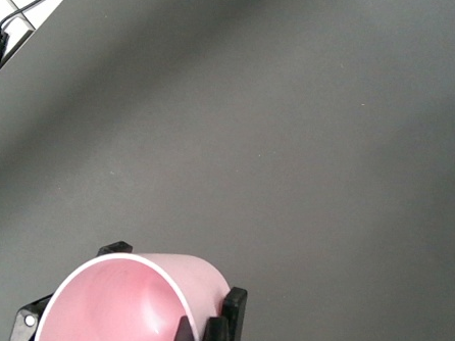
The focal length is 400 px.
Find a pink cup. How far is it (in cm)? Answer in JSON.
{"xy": [112, 317], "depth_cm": 21.1}
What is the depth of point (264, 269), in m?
0.649
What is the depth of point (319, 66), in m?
0.560
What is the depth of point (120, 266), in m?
0.206
